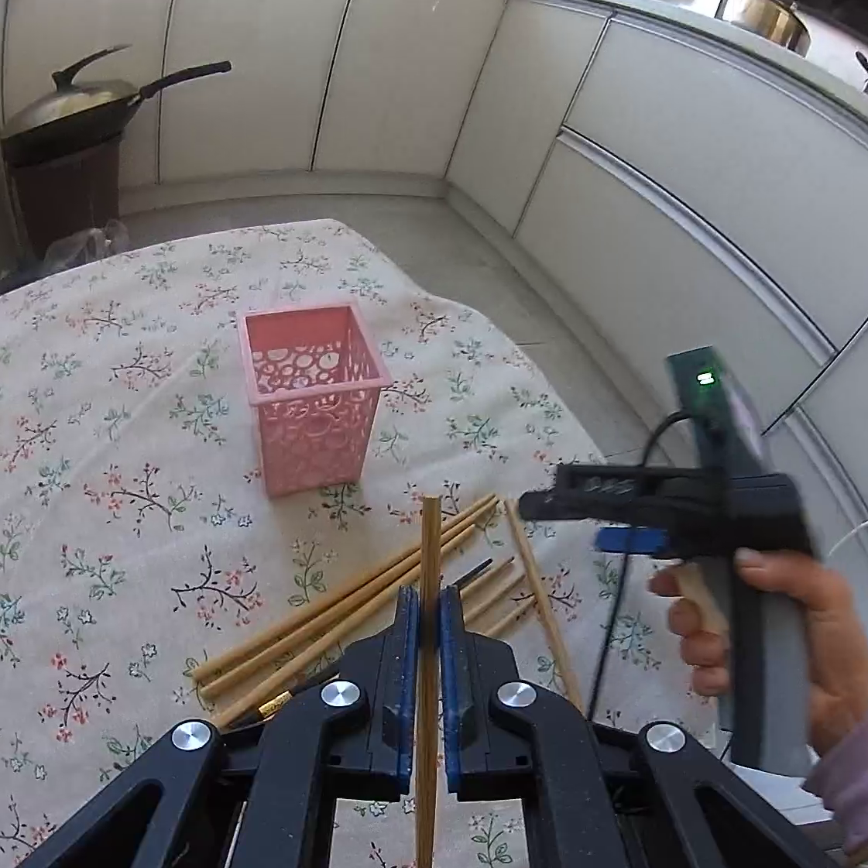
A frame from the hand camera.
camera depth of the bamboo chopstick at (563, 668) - 0.290 m
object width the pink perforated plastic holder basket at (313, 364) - 0.073 m
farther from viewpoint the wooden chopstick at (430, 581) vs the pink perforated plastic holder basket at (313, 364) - the pink perforated plastic holder basket
